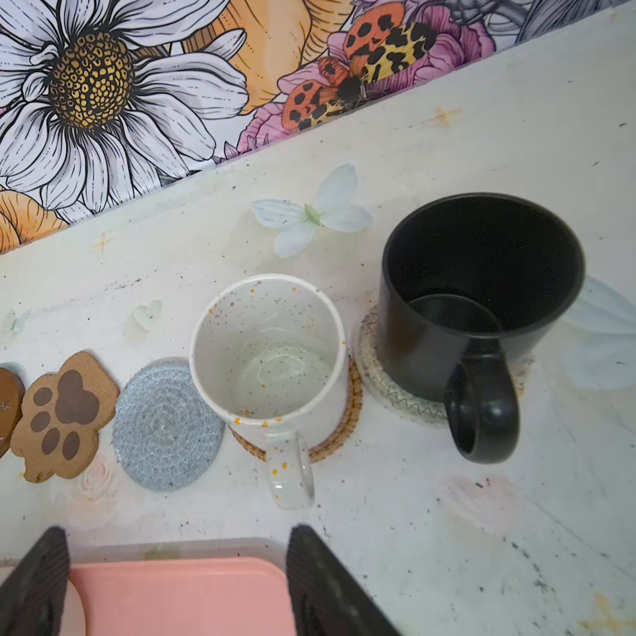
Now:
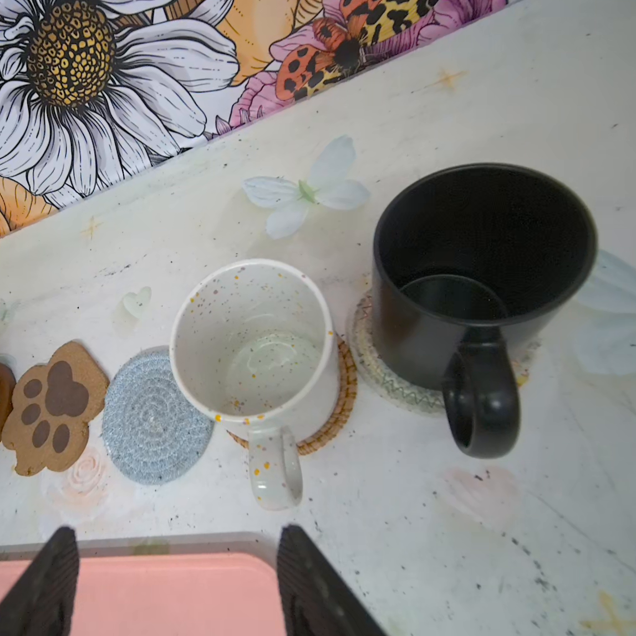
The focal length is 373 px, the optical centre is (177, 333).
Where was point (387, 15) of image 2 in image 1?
[387, 57]
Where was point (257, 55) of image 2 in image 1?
[266, 88]
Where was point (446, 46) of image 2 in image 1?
[441, 86]
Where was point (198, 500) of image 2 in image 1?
[208, 507]
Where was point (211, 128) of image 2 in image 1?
[219, 153]
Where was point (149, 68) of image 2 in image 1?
[164, 95]
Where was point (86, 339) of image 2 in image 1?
[97, 349]
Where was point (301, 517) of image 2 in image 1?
[311, 521]
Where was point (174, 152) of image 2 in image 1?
[184, 174]
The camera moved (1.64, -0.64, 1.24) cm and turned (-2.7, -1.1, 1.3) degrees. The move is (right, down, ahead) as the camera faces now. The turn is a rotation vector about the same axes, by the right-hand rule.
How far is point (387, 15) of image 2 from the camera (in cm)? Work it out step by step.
Match in image 1: (387, 57)
Lens distortion: small, but non-square pixels can throw off triangulation
Depth by eye: about 35.6 cm
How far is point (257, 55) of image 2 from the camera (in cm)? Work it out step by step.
Match in image 1: (266, 88)
Lens distortion: small, but non-square pixels can throw off triangulation
Depth by eye: about 37.8 cm
